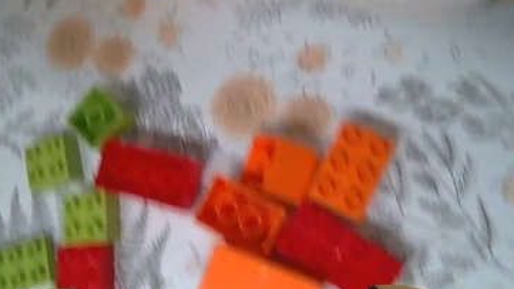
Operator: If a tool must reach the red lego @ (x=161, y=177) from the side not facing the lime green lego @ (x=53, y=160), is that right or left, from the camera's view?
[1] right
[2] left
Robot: 1
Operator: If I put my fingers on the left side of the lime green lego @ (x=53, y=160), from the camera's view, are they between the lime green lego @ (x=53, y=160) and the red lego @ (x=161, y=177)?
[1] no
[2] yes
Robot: 1
